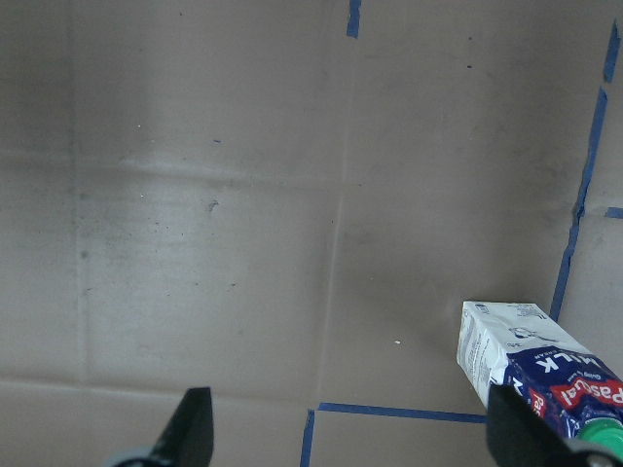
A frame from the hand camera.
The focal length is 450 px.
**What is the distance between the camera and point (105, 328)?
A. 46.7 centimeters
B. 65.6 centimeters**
A

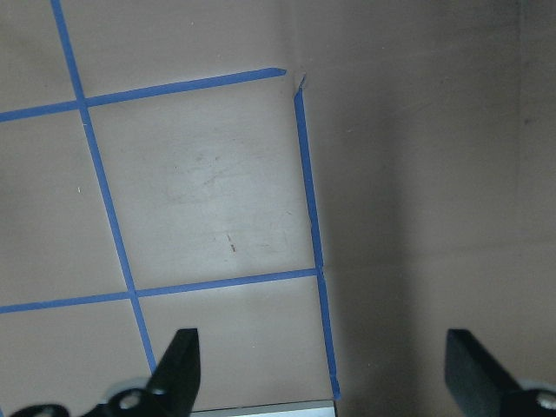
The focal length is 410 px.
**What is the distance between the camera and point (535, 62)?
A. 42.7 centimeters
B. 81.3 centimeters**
A

